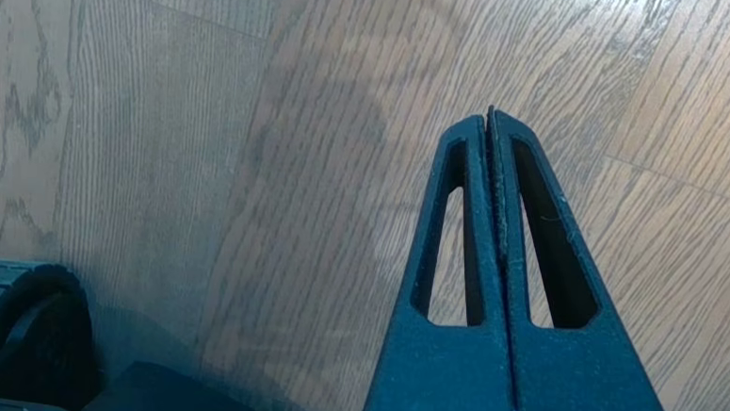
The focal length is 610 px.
Find the real distance, not the image one, between point 344,57 and point 216,383. No need to be exact. Spell it out.
Twelve inches.
i need the depth for point 724,98
No need to be exact. Spell it out.
Fifteen inches.
Which of point 721,146 and point 216,383 is the camera farther from?
Point 216,383.
What is the direct line distance between point 670,250 and point 338,110? No need to be exact. Spell it out.
Eleven inches.
How far apart are point 721,146 and point 704,123 in real space, point to point? No need to be exact. Spell it out.
One inch.
what depth is point 338,110 at
No need to be exact. Spell it out.
Seventeen inches.
